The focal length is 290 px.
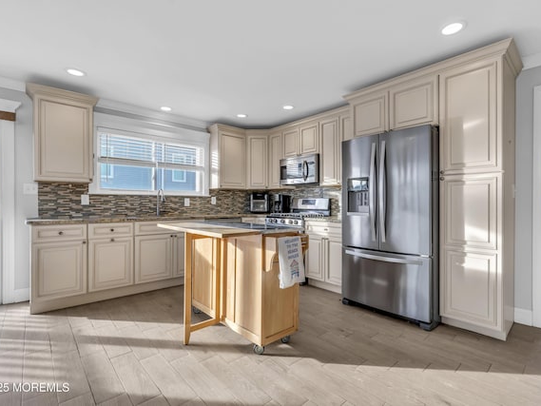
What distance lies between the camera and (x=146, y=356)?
2.14 m

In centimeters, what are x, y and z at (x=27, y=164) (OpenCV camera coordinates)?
(-271, -43, 334)

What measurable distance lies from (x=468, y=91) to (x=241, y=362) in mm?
2817

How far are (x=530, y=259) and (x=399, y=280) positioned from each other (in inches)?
45.8

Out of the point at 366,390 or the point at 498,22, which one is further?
the point at 498,22

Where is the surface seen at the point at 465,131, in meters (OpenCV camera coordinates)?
(1.67, -0.61, 2.45)

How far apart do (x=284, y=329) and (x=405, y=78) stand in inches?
101

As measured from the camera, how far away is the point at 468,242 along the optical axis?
244cm

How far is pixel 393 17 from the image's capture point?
206cm

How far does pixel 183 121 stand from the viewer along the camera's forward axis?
4.54 meters

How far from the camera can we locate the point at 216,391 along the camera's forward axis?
1741 millimetres

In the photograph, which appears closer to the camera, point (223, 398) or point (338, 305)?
point (223, 398)

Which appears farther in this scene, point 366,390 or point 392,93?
point 392,93

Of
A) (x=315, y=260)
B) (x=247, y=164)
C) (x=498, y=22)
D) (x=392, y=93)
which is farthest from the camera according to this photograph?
(x=247, y=164)

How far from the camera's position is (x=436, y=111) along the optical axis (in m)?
2.61

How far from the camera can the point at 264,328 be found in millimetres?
2168

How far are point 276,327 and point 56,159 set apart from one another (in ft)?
9.83

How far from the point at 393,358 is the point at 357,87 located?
271 centimetres

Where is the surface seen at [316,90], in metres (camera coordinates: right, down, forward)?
(0.55, -1.33, 3.45)

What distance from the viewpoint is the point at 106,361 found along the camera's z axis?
207 cm

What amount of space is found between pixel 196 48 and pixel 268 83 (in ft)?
3.09

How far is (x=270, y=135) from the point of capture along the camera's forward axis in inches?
194

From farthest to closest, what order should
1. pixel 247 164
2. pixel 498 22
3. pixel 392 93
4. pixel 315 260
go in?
pixel 247 164 → pixel 315 260 → pixel 392 93 → pixel 498 22
